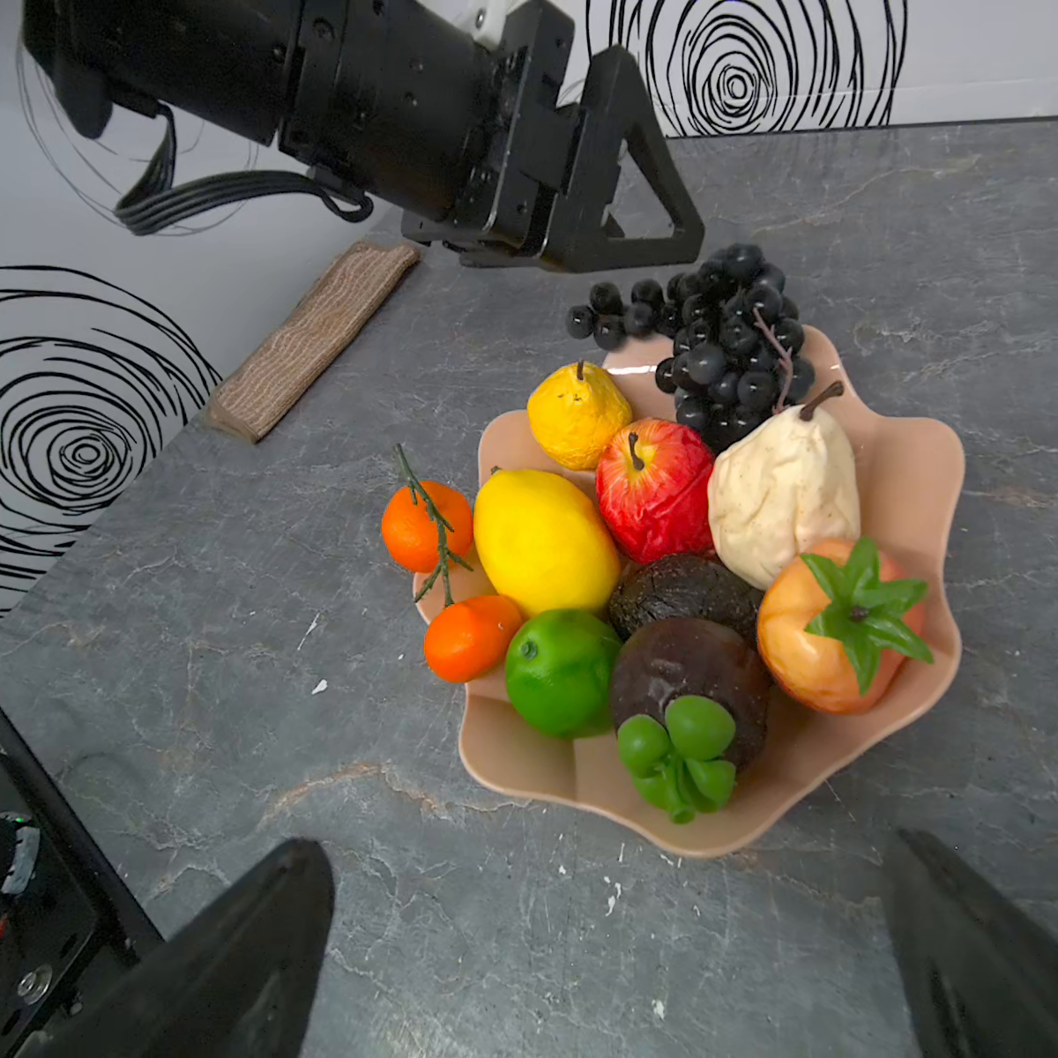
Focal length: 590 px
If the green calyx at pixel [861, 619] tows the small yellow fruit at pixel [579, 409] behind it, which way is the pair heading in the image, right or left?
right
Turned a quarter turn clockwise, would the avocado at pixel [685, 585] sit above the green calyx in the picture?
yes
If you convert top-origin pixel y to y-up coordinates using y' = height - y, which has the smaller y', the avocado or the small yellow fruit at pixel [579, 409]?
the avocado
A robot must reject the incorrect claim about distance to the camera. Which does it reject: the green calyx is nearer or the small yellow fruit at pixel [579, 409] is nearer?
the small yellow fruit is nearer
